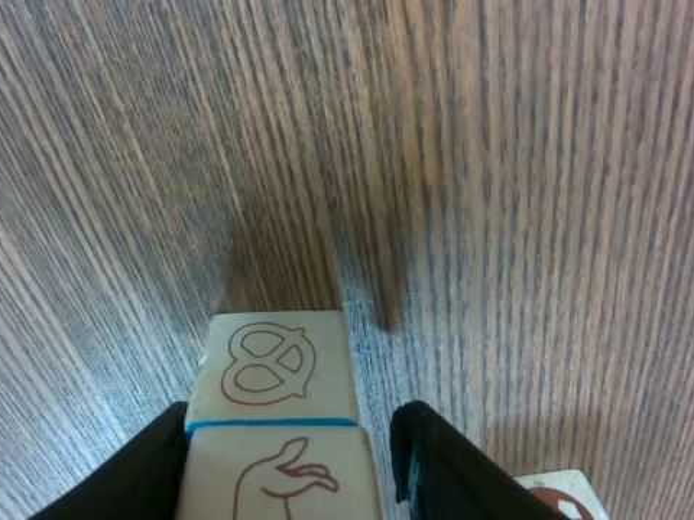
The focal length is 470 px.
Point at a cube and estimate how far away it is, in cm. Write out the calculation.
Position in the image: (268, 471)
Edges: (184, 473), (373, 473)
Span in the image = 373 - 184 = 189 px
True span ≈ 2.8 cm
Distance = focal length × true span / span in the image = 470 × 2.8 / 189 = 7.0 cm
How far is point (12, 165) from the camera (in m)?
0.087
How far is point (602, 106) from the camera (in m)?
0.082
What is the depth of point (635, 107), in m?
0.082
